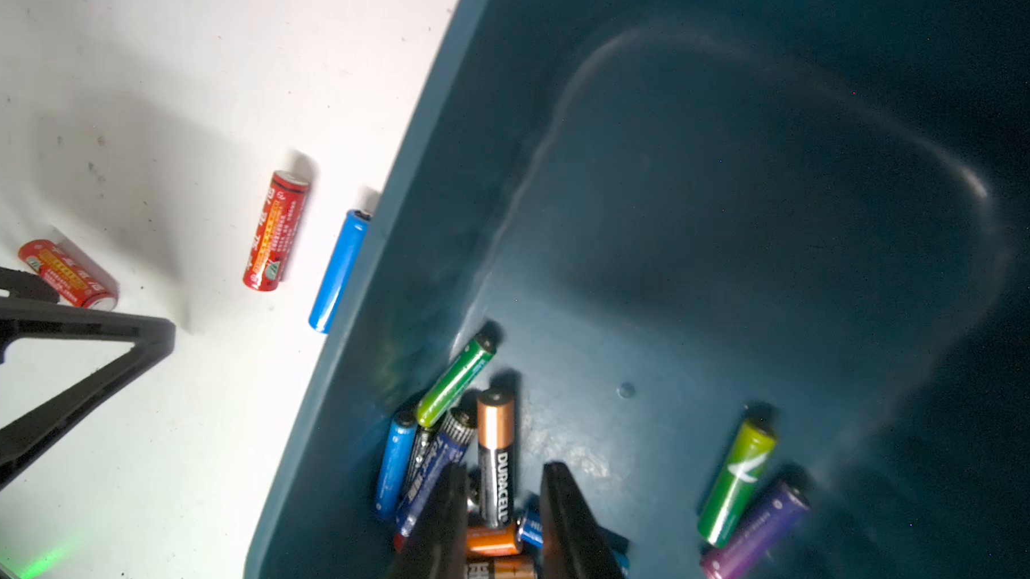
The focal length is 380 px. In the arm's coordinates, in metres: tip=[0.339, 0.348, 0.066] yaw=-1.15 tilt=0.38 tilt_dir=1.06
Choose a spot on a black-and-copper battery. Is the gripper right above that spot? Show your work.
Black-and-copper battery: pixel (496, 399)
Going straight down, the gripper lands at: (529, 382)
Gap right in the image ≈ -0.012 m
Gap up in the image ≈ -0.005 m
Image right, in the arm's axes = (cos(yaw), sin(yaw)) = (cos(-1.15), sin(-1.15)) = (0.408, -0.913)
Image up, in the arm's axes = (-sin(yaw), cos(yaw)) = (0.913, 0.408)
Move = gap right × image right + gap up × image up = -0.012 × (0.408, -0.913) + (-0.005) × (0.913, 0.408) = (-0.009, 0.009) m
Target = tip + move = (0.339, 0.348) + (-0.009, 0.009) = (0.330, 0.357) m
Length of the move = √((-0.009)² + 0.009²) = 0.013 m
Lined up (within 0.02 m)? 0.013 < 0.02, so yes
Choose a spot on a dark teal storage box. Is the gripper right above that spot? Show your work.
Dark teal storage box: pixel (716, 178)
Going straight down, the gripper lands at: (529, 382)
Gap right in the image ≈ 0.059 m
Gap up in the image ≈ 0.072 m
Image right, in the arm's axes = (cos(yaw), sin(yaw)) = (cos(-1.15), sin(-1.15)) = (0.408, -0.913)
Image up, in the arm's axes = (-sin(yaw), cos(yaw)) = (0.913, 0.408)
Move = gap right × image right + gap up × image up = 0.059 × (0.408, -0.913) + 0.072 × (0.913, 0.408) = (0.090, -0.024) m
Target = tip + move = (0.339, 0.348) + (0.090, -0.024) = (0.429, 0.324) m
Length of the move = √(0.090² + (-0.024)²) = 0.093 m
Lined up (within 0.02 m)? 0.093 ≥ 0.02, so no
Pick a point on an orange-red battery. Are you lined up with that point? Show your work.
Orange-red battery: pixel (287, 192)
Going straight down, the gripper lands at: (529, 382)
Gap right in the image ≈ -0.099 m
Gap up in the image ≈ 0.067 m
Image right, in the arm's axes = (cos(yaw), sin(yaw)) = (cos(-1.15), sin(-1.15)) = (0.408, -0.913)
Image up, in the arm's axes = (-sin(yaw), cos(yaw)) = (0.913, 0.408)
Move = gap right × image right + gap up × image up = -0.099 × (0.408, -0.913) + 0.067 × (0.913, 0.408) = (0.021, 0.118) m
Target = tip + move = (0.339, 0.348) + (0.021, 0.118) = (0.360, 0.466) m
Length of the move = √(0.021² + 0.118²) = 0.120 m
Lined up (within 0.02 m)? 0.120 ≥ 0.02, so no
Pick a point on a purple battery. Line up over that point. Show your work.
Purple battery: pixel (765, 525)
Going straight down, the gripper lands at: (529, 382)
Gap right in the image ≈ 0.083 m
Gap up in the image ≈ -0.036 m
Image right, in the arm's axes = (cos(yaw), sin(yaw)) = (cos(-1.15), sin(-1.15)) = (0.408, -0.913)
Image up, in the arm's axes = (-sin(yaw), cos(yaw)) = (0.913, 0.408)
Move = gap right × image right + gap up × image up = 0.083 × (0.408, -0.913) + (-0.036) × (0.913, 0.408) = (0.001, -0.090) m
Target = tip + move = (0.339, 0.348) + (0.001, -0.090) = (0.340, 0.258) m
Length of the move = √(0.001² + (-0.090)²) = 0.090 m
Lined up already (within 0.02 m)? 0.090 ≥ 0.02, so no
